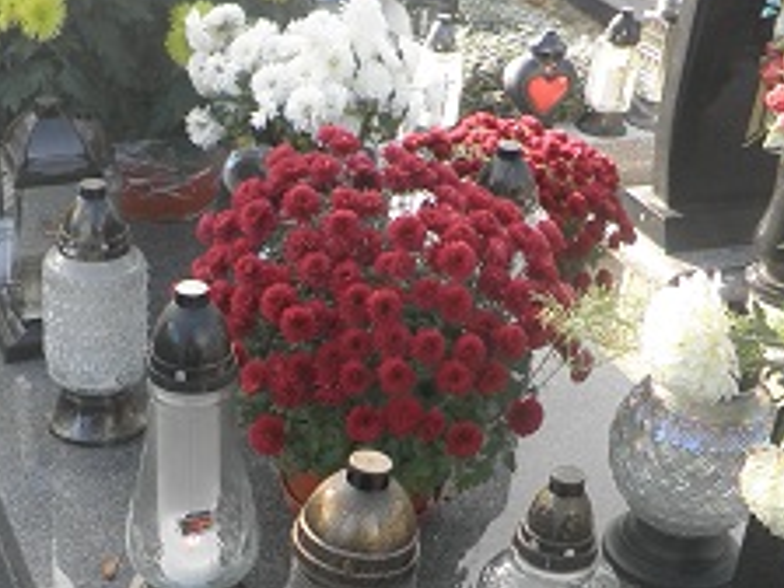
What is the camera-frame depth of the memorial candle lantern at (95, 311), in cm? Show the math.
Edges: (95, 178), (95, 447)
Real size across the line of sight ≈ 30.4 cm
Size in pixels = 447 - 178 = 269 px
Focal length ≈ 1550 px
Depth = focal length × real size / size in pixels = 1550 × 30.4 / 269 = 175.2 cm
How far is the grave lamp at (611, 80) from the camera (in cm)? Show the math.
Edges: (625, 10), (599, 136)
Real size across the line of sight ≈ 26.9 cm
Size in pixels = √((625 - 599)² + (136 - 10)²) = 129 px
Depth = focal length × real size / size in pixels = 1550 × 26.9 / 129 = 323.2 cm
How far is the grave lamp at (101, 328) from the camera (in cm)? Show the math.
Edges: (96, 178), (94, 447)
Real size across the line of sight ≈ 30.4 cm
Size in pixels = √((96 - 94)² + (447 - 178)²) = 269 px
Depth = focal length × real size / size in pixels = 1550 × 30.4 / 269 = 175.2 cm
